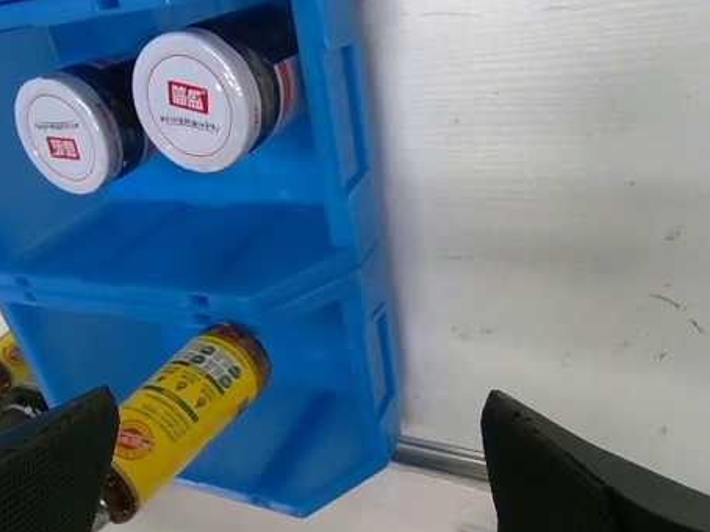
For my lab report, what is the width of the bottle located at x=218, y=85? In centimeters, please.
Roughly 7.8 centimeters.

